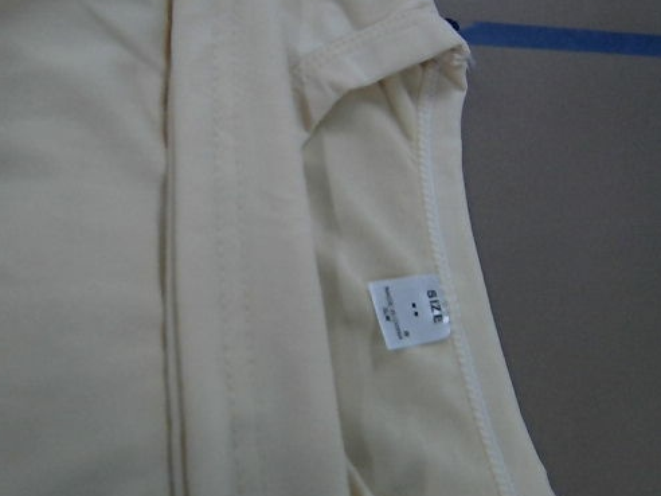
Which is nearer to the camera, would you say: the spot at [583, 375] or the spot at [290, 213]?
=> Of the spot at [583, 375] and the spot at [290, 213], the shallower in depth is the spot at [290, 213].
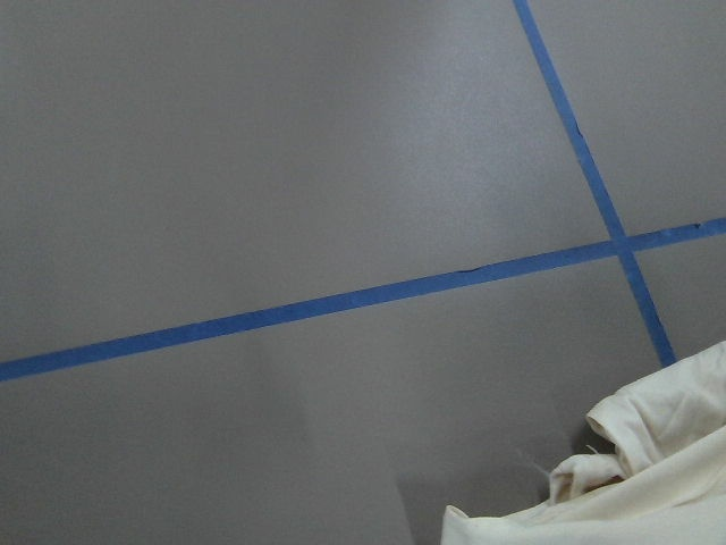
Which is nearer to the camera, would you say: the spot at [292, 512] or the spot at [167, 229]?
=> Of the spot at [292, 512] and the spot at [167, 229], the shallower in depth is the spot at [292, 512].
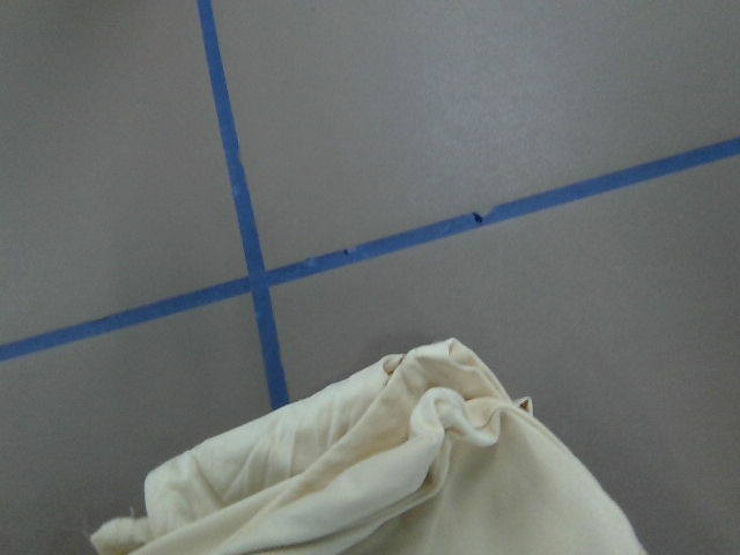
Which is nearer to the camera, would you say: the spot at [683, 97] or the spot at [113, 47]?
=> Of the spot at [683, 97] and the spot at [113, 47], the shallower in depth is the spot at [683, 97].
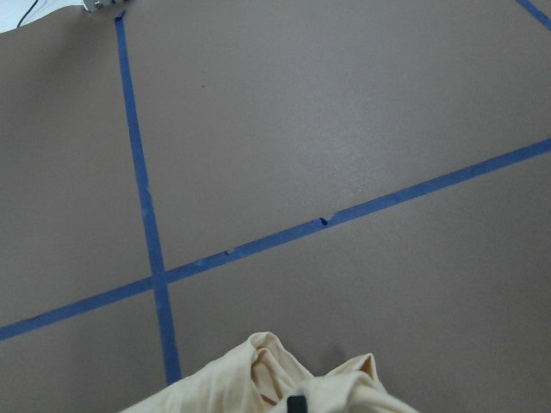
Which is nearer to the camera, would you say: the spot at [225, 239] or the spot at [535, 28]?
=> Of the spot at [225, 239] and the spot at [535, 28], the shallower in depth is the spot at [225, 239].
